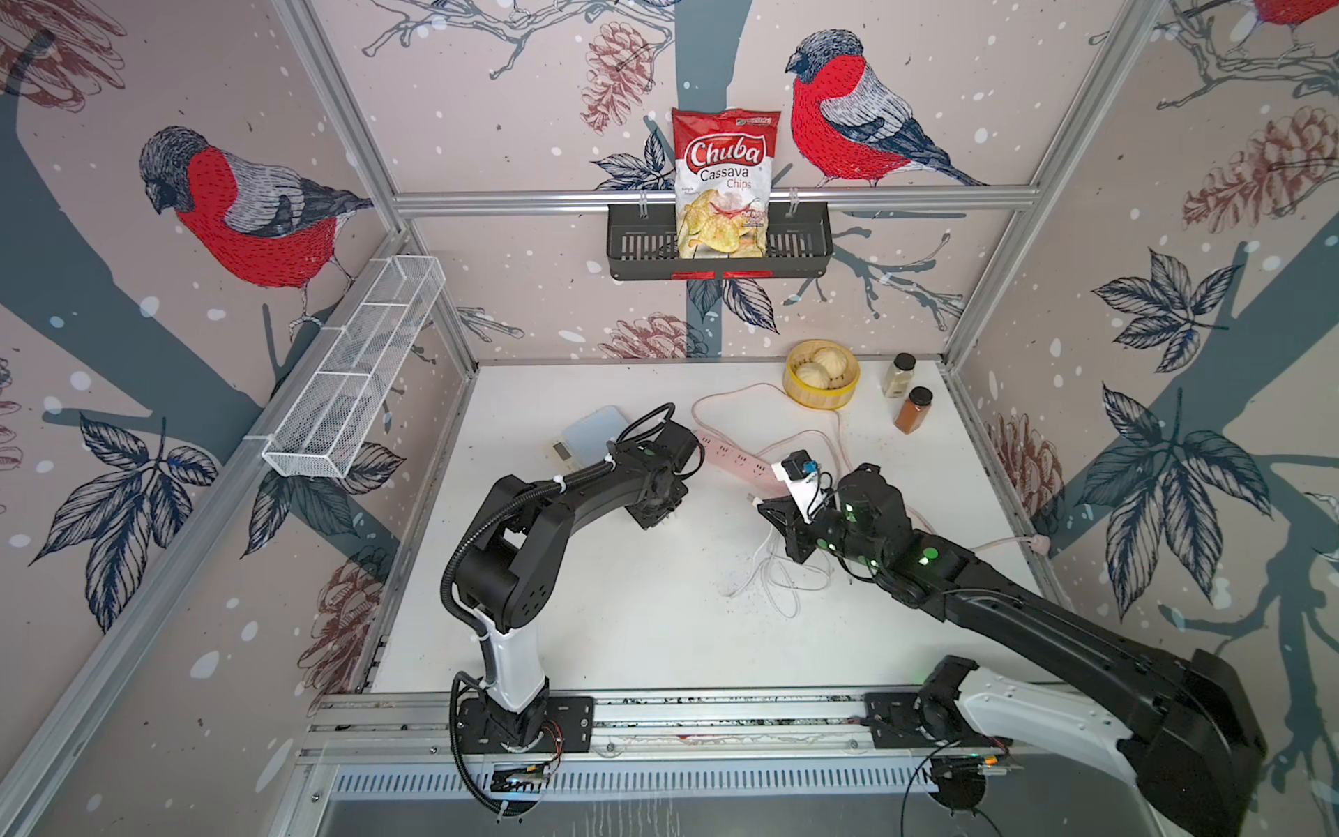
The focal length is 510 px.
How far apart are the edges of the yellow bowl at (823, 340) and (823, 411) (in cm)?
17.8
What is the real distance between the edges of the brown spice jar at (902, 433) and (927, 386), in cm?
11.4
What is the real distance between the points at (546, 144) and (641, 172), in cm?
17.5
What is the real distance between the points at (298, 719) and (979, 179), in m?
1.45
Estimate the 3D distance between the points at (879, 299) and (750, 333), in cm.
30.9
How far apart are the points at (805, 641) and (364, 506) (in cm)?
79.2
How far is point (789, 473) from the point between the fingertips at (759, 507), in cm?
12.5
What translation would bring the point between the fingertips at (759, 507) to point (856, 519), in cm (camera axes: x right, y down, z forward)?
8.9, -2.1, -17.6
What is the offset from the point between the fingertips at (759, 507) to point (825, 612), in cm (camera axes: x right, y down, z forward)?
12.4, 19.7, 8.6
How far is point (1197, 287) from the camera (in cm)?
67.5
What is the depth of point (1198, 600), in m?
0.68
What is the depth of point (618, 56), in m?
0.80
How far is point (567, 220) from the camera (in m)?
1.01
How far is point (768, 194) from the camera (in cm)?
87.9
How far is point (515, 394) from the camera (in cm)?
120.2
